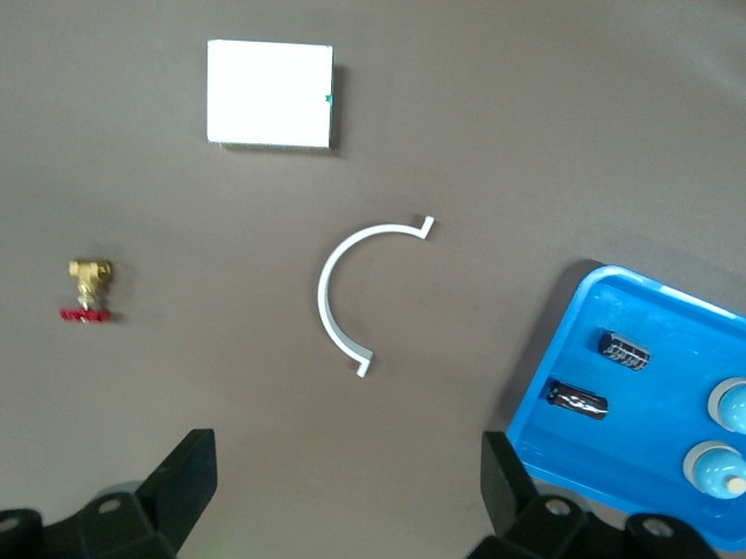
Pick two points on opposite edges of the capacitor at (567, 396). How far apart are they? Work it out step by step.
Real size ~ 7.0 cm
Edges: (546, 389), (607, 410)
Size in pixels = sqrt((607 - 546)**2 + (410 - 389)**2) = 65 px
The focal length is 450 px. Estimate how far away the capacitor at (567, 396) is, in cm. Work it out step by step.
Distance from the camera = focal length * real size / size in pixels = 450 * 7.0 / 65 = 48.5 cm
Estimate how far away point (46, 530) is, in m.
0.103
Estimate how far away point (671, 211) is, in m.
0.506
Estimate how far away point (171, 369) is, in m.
0.560
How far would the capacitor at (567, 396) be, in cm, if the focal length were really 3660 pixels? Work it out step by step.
Distance from the camera = focal length * real size / size in pixels = 3660 * 7.0 / 65 = 394.2 cm
